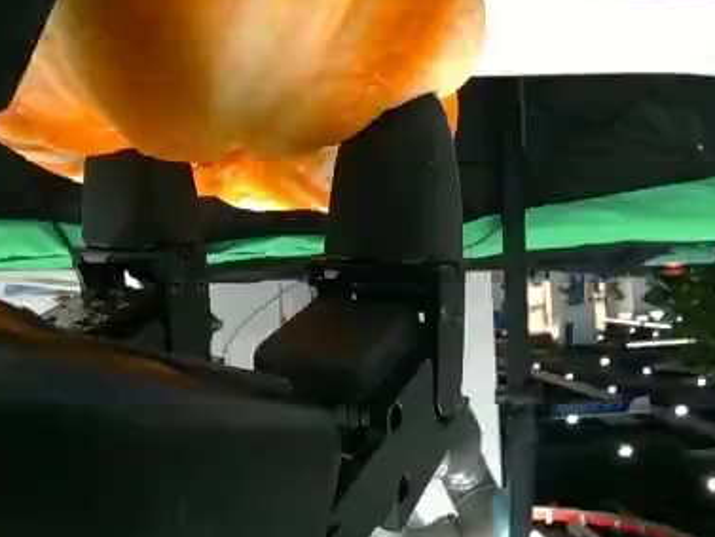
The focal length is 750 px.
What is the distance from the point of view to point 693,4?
348 mm

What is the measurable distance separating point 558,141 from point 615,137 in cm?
6.1

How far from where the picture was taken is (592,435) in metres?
5.742

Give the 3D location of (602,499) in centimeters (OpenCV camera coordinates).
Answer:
(183.3, 173.5, 569.0)

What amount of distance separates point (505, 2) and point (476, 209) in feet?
1.560

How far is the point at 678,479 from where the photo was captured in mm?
5607

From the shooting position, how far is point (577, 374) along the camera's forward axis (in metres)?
5.660

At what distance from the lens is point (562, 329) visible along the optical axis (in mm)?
5559

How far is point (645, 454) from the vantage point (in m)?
5.664

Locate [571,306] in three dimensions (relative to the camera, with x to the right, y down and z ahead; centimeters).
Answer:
(157.0, 27.5, 550.9)

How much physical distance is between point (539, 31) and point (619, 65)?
0.346 feet

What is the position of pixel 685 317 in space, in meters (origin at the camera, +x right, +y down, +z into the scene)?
(1.796, 0.268, 4.115)

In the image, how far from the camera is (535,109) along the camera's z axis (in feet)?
2.595

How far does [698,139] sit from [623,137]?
8.1 cm

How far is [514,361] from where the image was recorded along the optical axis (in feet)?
2.611

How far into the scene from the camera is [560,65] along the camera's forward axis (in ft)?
1.512

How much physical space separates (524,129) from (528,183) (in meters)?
0.058
